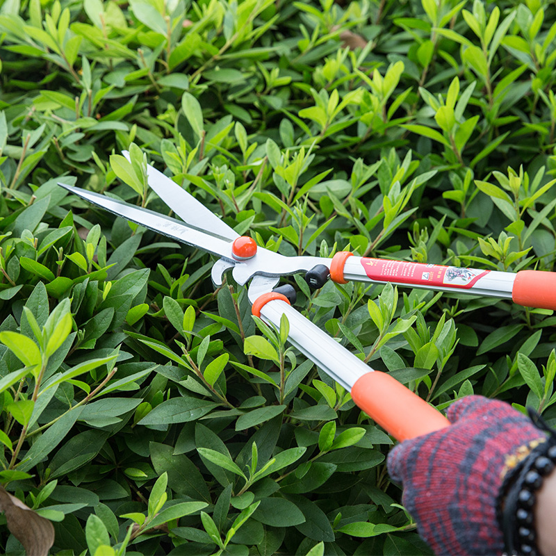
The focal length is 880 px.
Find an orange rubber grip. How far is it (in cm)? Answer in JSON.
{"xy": [395, 406], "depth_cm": 78.1}
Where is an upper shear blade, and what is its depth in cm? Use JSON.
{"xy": [158, 222], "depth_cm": 108.4}
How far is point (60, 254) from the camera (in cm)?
104.5
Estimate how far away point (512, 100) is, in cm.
133.7
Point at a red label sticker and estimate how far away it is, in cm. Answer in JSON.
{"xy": [420, 273], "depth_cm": 96.2}
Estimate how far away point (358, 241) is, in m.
1.117
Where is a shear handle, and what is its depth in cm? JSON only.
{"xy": [356, 374], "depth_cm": 82.3}
